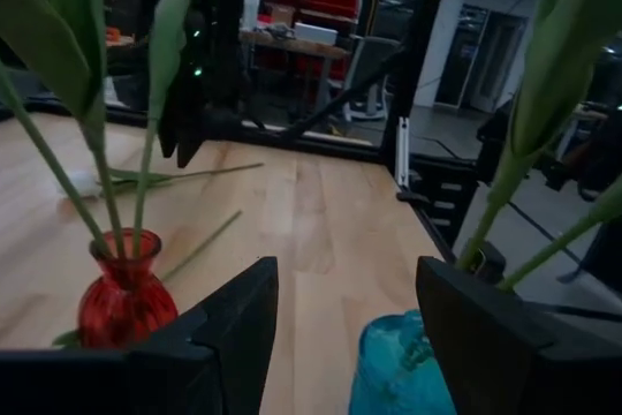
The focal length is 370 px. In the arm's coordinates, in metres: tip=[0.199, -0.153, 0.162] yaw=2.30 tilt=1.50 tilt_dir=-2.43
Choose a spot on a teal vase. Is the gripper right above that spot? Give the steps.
Teal vase: at (395, 369)
Going straight down, the gripper lands: below the image
Error right in the image ≈ 0.054 m
Error up in the image ≈ 0.056 m
Image right, in the arm's axes = (cos(yaw), sin(yaw)) = (cos(2.30), sin(2.30)) = (-0.666, 0.746)
Image up, in the arm's axes = (-sin(yaw), cos(yaw)) = (-0.746, -0.666)
Move = error right × image right + error up × image up = 0.054 × (-0.666, 0.746) + 0.056 × (-0.746, -0.666) = (-0.078, 0.003) m
Target = tip + move = (0.199, -0.153) + (-0.078, 0.003) = (0.121, -0.150) m
Length of the move = √((-0.078)² + 0.003²) = 0.078 m
Lined up (within 0.02 m)? 0.078 ≥ 0.02, so no
